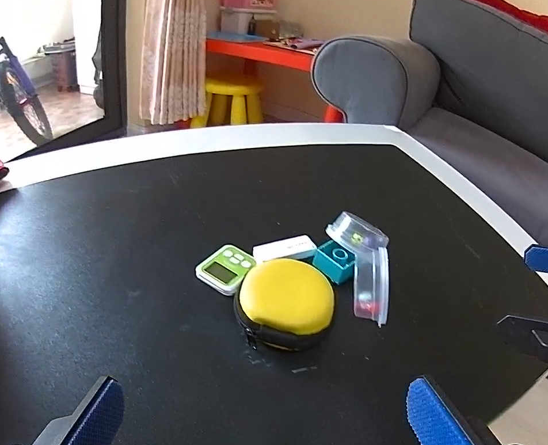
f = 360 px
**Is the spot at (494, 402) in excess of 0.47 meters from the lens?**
No

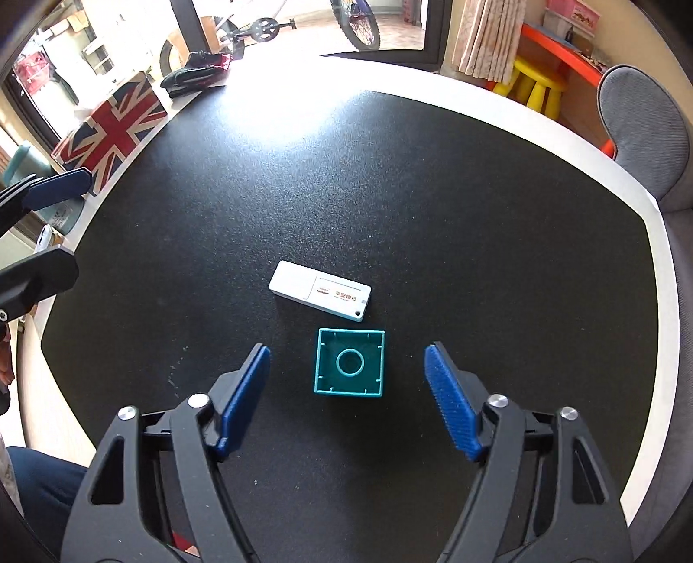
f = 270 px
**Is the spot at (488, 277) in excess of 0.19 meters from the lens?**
No

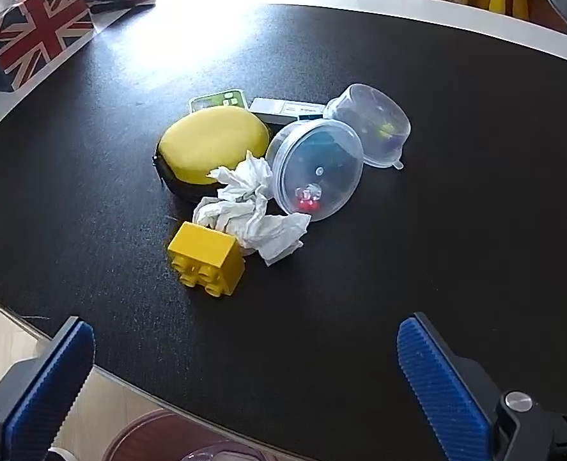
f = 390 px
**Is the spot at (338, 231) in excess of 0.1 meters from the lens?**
Yes

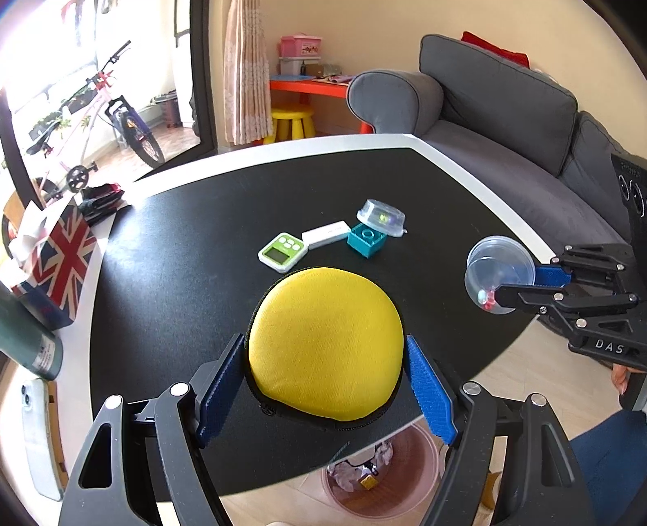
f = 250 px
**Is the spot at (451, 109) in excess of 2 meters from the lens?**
No

